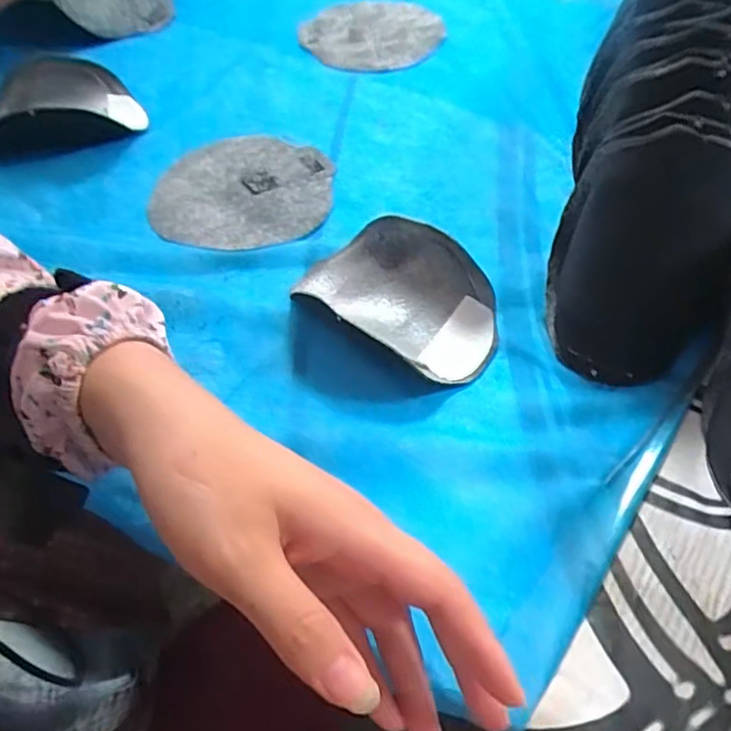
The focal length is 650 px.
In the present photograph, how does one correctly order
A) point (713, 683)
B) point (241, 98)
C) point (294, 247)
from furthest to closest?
point (241, 98) → point (294, 247) → point (713, 683)

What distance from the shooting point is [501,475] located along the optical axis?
14.19 inches

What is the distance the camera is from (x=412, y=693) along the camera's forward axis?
9.34 inches

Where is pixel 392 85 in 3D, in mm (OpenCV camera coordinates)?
(27, -279, 653)

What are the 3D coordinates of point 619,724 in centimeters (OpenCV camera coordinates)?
(11.2, 15.9, 28.9)

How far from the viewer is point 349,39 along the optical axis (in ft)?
2.392

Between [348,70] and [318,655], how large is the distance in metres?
0.617

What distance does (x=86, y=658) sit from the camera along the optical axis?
446mm

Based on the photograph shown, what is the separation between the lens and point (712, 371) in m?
0.386

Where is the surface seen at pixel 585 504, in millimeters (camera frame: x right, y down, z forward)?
(117, 74, 347)

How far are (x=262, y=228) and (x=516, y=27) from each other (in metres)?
0.441

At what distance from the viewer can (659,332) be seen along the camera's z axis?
39.9cm

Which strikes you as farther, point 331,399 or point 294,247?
point 294,247

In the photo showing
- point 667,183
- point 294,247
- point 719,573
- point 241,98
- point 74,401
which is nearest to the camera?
point 74,401

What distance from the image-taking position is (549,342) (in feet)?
1.409

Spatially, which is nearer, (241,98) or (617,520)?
(617,520)

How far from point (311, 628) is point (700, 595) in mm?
227

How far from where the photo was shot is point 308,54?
70.7cm

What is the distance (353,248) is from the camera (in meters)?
0.474

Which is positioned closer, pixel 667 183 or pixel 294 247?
pixel 667 183

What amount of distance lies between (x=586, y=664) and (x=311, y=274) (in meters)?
0.307

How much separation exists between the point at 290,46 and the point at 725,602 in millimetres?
655
